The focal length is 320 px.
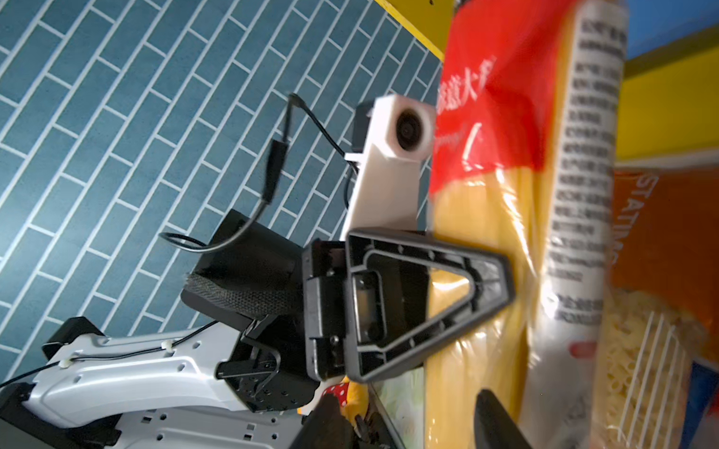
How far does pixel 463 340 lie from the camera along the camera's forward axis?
0.108m

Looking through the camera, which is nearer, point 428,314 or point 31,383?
point 428,314

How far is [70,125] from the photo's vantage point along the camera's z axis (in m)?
0.601

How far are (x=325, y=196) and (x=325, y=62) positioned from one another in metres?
0.267

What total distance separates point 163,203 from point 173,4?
13.12 inches

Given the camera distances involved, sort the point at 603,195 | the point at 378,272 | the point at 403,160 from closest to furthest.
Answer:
the point at 603,195, the point at 378,272, the point at 403,160

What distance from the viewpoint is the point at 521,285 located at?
0.093m

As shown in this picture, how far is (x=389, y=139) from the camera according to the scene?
0.156m

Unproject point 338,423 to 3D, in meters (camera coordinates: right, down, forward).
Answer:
(-0.005, 0.052, 0.092)

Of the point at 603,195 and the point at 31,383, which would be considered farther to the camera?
the point at 31,383

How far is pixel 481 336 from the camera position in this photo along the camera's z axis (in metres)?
0.102

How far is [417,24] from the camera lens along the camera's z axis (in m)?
0.342

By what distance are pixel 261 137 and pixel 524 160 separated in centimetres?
64.7

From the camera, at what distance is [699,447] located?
194 millimetres

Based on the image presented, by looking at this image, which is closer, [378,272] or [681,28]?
[378,272]

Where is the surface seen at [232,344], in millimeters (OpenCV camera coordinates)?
(-96, 88, 267)

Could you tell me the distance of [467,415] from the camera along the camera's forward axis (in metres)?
0.105

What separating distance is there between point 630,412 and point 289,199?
24.55 inches

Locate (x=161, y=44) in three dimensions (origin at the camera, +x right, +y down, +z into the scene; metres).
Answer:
(-0.343, -0.298, 0.622)

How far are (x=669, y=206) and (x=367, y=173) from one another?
25.5cm

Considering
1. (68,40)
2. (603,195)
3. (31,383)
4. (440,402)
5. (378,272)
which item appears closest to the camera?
(603,195)

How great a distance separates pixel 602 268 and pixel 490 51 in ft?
0.234

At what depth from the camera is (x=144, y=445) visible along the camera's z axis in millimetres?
349
